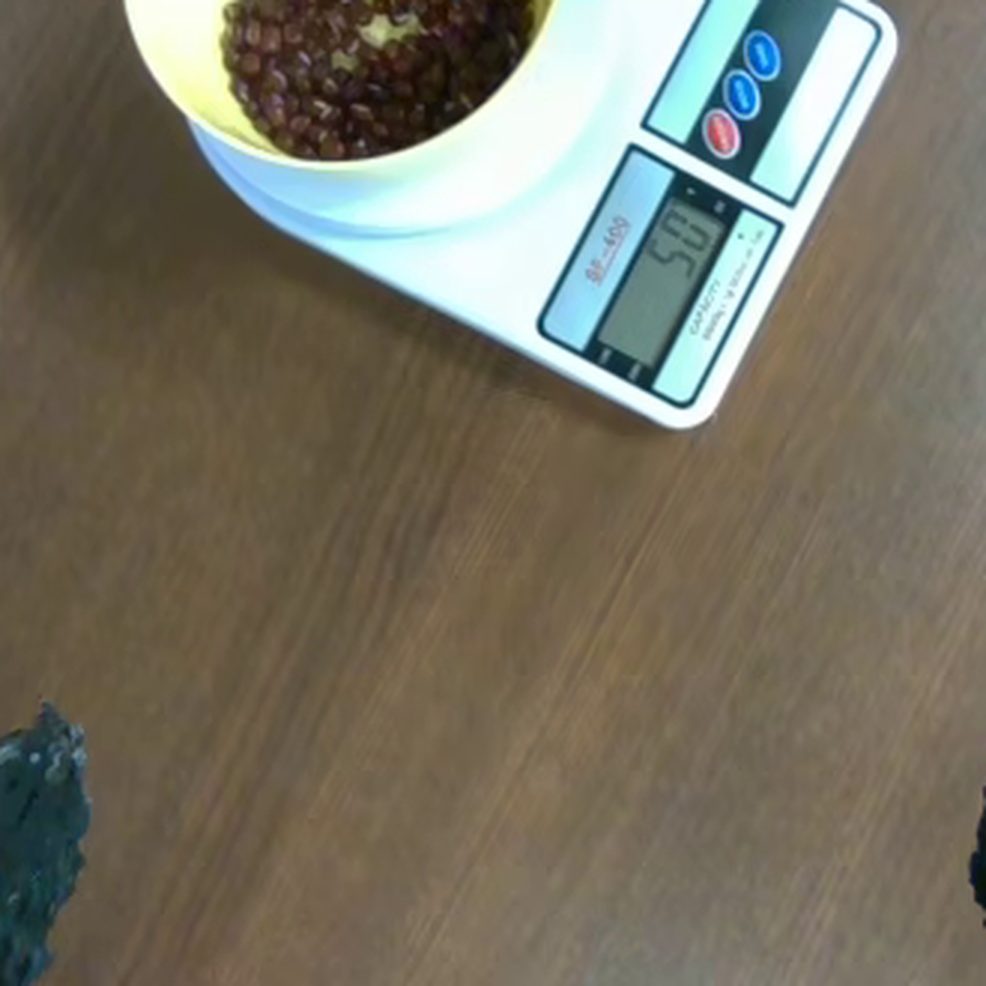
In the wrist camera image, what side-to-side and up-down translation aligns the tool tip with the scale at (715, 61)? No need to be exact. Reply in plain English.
The gripper is lined up with the scale once it moves 5 centimetres to the right and 5 centimetres up.

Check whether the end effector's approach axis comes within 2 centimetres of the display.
nope

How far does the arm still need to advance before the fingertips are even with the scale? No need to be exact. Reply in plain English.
The forward offset of the scale from the gripper's fingertips along the tool axis is 26 centimetres.

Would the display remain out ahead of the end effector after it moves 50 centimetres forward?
nope

